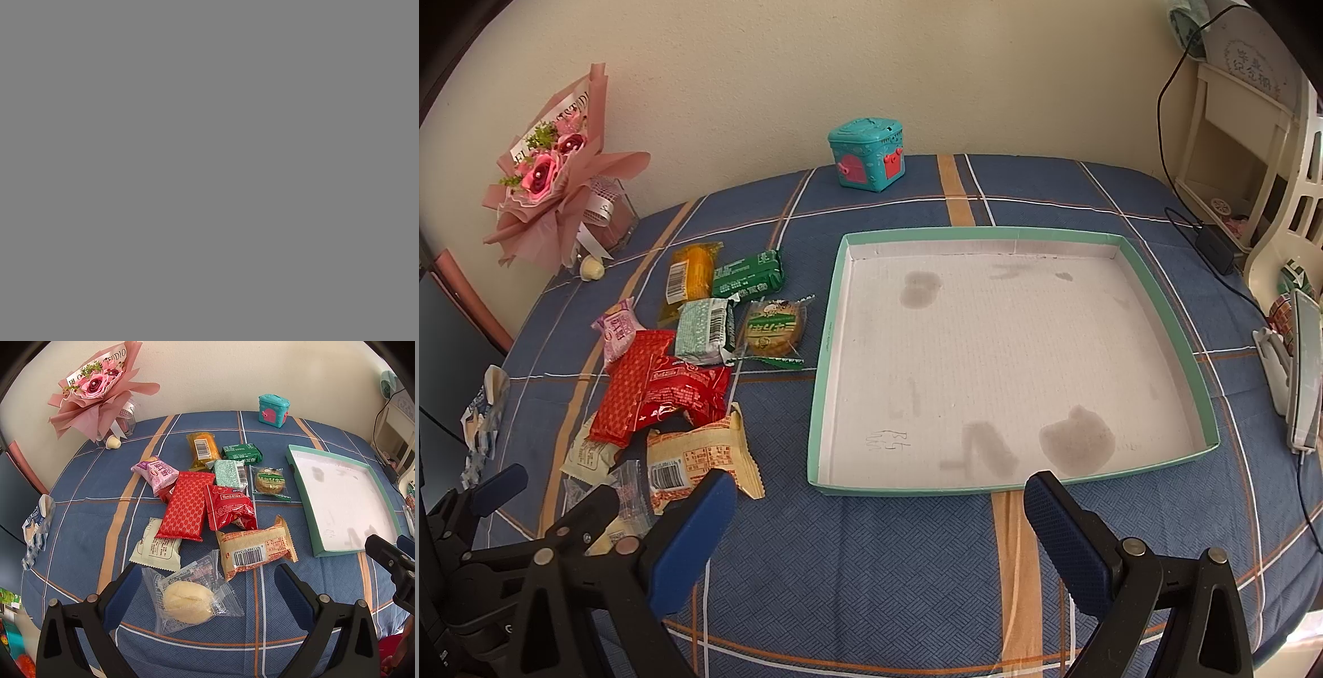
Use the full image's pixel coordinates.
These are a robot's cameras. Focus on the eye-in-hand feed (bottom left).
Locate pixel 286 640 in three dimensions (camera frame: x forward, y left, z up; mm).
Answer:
(139, -100, -153)

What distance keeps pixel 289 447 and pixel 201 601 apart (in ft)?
1.026

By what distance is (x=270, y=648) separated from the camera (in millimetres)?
137

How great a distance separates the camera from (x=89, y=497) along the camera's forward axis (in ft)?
0.972

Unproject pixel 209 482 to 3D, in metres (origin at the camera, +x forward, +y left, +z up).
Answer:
(0.236, -0.003, 0.056)

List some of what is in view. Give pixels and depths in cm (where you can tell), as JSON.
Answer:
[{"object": "cream sachet", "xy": [157, 545], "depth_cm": 18.9}, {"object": "crumpled wrapper", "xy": [36, 522]}, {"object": "pale bun", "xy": [191, 596], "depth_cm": 14.5}, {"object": "purple pack", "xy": [156, 472], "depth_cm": 25.7}, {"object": "tan barcode pack", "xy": [256, 547], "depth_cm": 17.3}, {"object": "cookie", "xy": [270, 479], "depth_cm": 24.5}]

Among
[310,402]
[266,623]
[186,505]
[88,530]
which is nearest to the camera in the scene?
[266,623]

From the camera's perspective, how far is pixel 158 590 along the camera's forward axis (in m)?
0.155

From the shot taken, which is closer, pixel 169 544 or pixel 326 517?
pixel 169 544

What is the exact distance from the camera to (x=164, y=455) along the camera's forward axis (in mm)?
331

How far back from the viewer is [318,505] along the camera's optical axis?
23.2 centimetres

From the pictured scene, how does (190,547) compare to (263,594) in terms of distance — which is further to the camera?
(190,547)

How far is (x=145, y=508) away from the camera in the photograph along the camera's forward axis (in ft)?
0.857

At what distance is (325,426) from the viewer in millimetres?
393

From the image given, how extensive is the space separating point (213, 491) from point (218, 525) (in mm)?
54

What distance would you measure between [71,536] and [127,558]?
0.168 m

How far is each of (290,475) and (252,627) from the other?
271mm

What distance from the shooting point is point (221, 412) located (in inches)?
17.15
